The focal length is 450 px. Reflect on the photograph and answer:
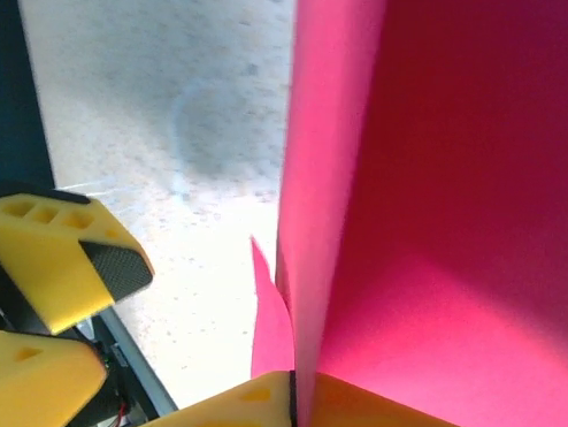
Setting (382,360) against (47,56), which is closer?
(382,360)

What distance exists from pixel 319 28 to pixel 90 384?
114 millimetres

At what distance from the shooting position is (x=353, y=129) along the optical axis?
0.105 meters

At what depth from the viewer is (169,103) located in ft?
0.756

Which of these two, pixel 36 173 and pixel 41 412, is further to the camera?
pixel 36 173

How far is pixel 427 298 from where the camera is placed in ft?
0.338

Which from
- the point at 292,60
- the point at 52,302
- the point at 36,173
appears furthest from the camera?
the point at 36,173

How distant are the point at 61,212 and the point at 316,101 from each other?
102mm

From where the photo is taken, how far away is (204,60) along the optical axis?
7.48 inches

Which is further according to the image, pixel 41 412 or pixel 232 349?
pixel 232 349

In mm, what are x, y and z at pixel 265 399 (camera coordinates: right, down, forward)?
(-3, 32, 75)

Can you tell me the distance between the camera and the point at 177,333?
0.304 metres

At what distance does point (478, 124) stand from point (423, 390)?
0.215 feet

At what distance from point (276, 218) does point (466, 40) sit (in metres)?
0.099

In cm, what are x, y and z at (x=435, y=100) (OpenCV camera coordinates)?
(3.1, -2.3, 9.1)

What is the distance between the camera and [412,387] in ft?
0.366

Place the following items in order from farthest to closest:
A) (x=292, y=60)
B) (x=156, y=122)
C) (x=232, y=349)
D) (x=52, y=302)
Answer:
(x=156, y=122), (x=232, y=349), (x=52, y=302), (x=292, y=60)

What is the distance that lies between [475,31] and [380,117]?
0.025 meters

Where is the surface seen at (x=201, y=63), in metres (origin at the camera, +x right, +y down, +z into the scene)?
(-0.035, -0.063, 0.192)

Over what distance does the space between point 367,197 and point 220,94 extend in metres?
0.102

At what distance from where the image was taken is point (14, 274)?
0.166m

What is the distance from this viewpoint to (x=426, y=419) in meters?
0.067

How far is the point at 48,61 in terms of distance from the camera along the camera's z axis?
476mm
